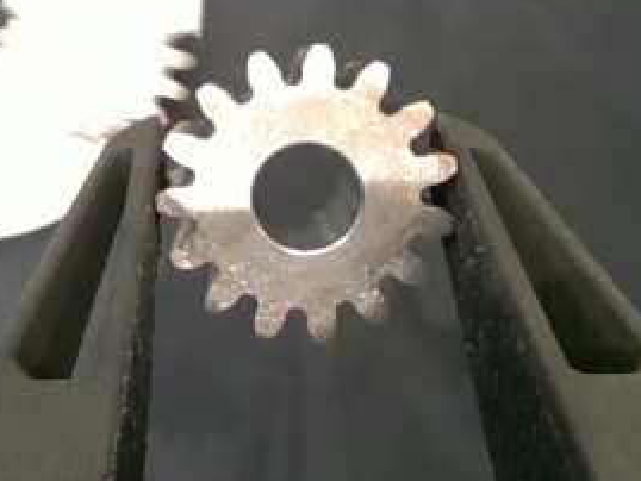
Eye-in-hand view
Euclidean distance the surface at (72,413) to the plate located at (84,32) - 158 millimeters
sensor-to-surface at (375,125) distance - 107 millimeters
the plate located at (84,32) depth estimate - 203 millimeters
line length the surface at (160,203) to the surface at (349,479) - 141 millimeters
the surface at (165,213) z distance from camera - 105 millimeters
the surface at (160,203) camera range - 105 millimeters
